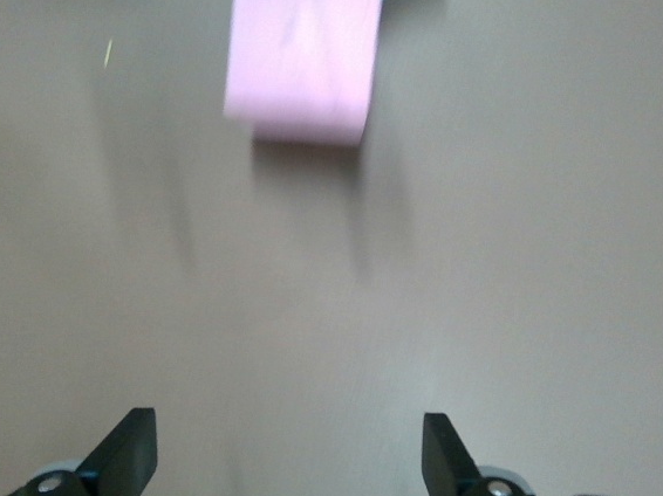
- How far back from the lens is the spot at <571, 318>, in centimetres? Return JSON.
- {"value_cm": 25.1}
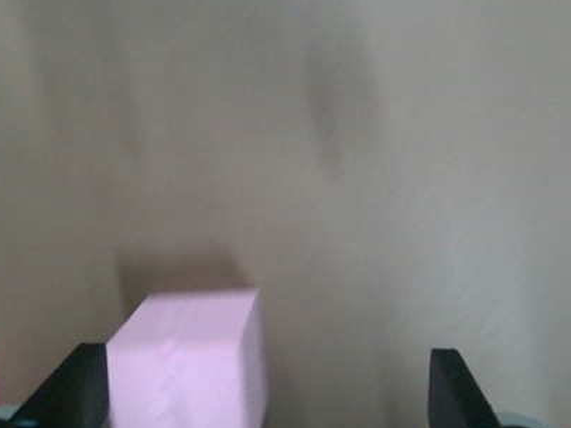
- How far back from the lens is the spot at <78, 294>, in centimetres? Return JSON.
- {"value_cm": 30.0}
